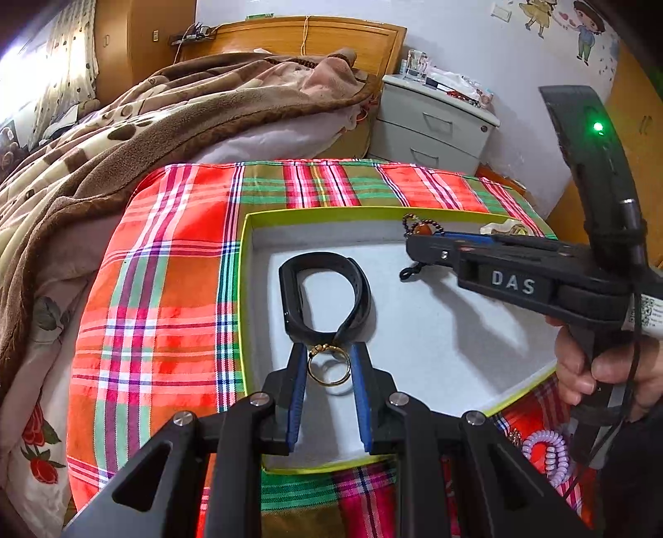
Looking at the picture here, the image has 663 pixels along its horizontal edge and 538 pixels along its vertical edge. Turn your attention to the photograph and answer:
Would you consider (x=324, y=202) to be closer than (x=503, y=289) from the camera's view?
No

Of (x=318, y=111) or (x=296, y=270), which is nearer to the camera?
(x=296, y=270)

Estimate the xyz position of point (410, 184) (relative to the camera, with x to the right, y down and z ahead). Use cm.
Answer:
(9.4, -11.4, 26.5)

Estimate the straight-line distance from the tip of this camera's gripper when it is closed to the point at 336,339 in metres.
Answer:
0.007

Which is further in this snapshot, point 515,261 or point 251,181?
point 251,181

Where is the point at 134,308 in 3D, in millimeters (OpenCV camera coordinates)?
(-130, 16, 134)

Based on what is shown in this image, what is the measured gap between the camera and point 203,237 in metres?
0.177

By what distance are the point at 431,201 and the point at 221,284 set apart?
0.219 meters

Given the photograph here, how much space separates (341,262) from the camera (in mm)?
167

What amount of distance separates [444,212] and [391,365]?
0.137 metres

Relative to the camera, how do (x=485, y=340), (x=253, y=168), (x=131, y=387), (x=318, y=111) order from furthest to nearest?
(x=318, y=111), (x=253, y=168), (x=485, y=340), (x=131, y=387)

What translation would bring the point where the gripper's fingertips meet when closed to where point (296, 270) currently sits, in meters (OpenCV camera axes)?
(-0.020, -0.043, 0.030)

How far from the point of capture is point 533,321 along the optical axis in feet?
0.571

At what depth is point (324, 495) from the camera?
9.3 cm

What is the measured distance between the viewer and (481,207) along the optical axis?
26.6 centimetres

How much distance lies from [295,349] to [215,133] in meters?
0.389

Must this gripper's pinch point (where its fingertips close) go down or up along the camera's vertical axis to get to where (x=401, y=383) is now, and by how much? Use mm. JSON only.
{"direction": "down", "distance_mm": 22}

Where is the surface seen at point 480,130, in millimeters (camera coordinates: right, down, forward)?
(488, -491, 597)

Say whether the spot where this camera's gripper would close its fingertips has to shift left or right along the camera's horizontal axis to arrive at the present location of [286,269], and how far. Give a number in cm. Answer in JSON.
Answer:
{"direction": "left", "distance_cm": 2.5}

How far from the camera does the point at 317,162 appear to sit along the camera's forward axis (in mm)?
269

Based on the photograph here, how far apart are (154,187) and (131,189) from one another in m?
0.096

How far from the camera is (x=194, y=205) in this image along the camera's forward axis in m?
0.194

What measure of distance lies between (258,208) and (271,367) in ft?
0.449

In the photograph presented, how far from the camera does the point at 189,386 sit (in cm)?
11.6

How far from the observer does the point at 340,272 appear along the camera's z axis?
0.572 feet

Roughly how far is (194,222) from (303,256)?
0.100 metres

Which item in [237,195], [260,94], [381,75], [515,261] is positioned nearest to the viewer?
[515,261]
